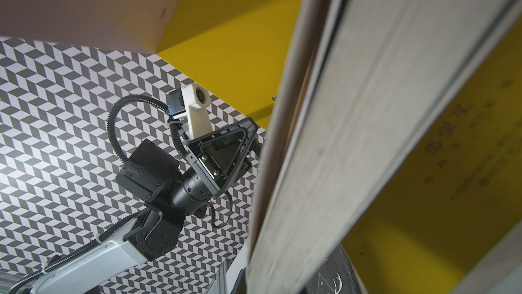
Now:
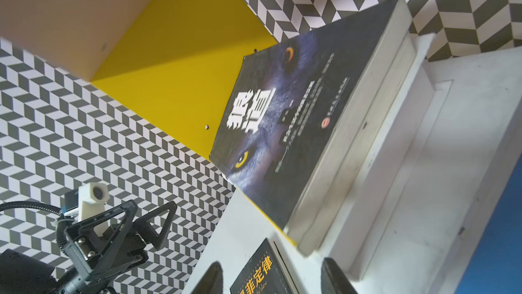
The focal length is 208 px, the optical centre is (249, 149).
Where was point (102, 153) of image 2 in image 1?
hidden
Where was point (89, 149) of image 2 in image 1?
hidden
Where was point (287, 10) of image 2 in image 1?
out of view
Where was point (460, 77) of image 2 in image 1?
out of view
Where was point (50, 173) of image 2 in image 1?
[136, 124]
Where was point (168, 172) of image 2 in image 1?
hidden
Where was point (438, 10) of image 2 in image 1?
out of view
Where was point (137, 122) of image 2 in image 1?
hidden
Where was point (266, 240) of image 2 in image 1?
hidden
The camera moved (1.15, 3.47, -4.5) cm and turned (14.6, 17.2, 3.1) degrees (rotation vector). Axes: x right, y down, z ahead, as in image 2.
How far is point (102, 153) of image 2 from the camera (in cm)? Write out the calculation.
In image 1: hidden, so can't triangulate
Estimated depth ~ 54.6 cm
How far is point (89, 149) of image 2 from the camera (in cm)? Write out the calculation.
In image 1: hidden, so can't triangulate
Estimated depth ~ 53.2 cm
